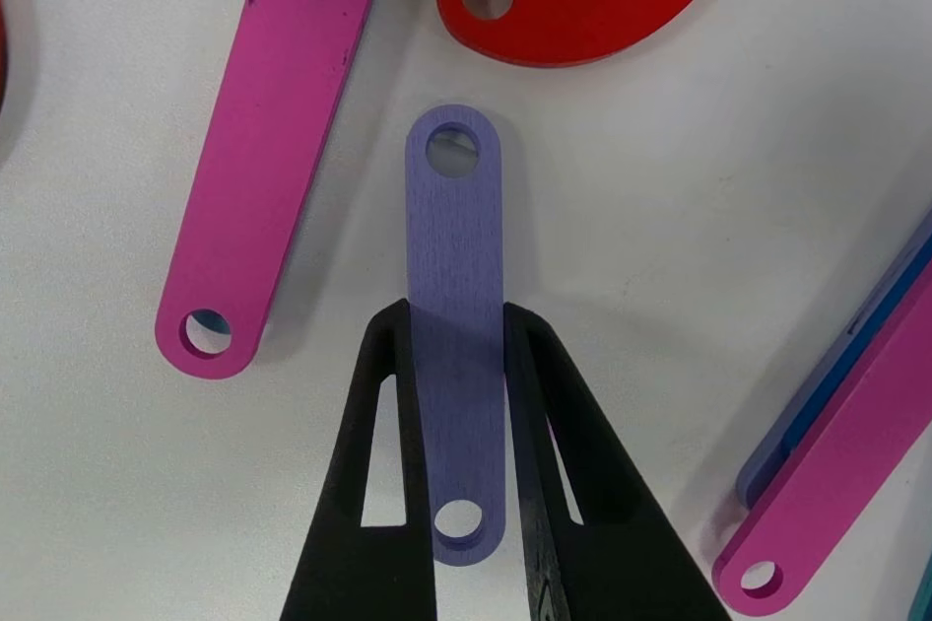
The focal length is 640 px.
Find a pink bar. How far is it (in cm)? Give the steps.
Location: (289, 62)
Opposite edges: (199, 162), (304, 195)
Size in pixels = √((304 - 199)² + (195 - 162)²) = 110 px
Actual size ≈ 2.0 cm
Depth = focal length × actual size / size in pixels = 640 × 2.0 / 110 = 11.6 cm
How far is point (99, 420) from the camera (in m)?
0.136
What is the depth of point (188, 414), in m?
0.136
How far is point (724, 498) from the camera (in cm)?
14.7
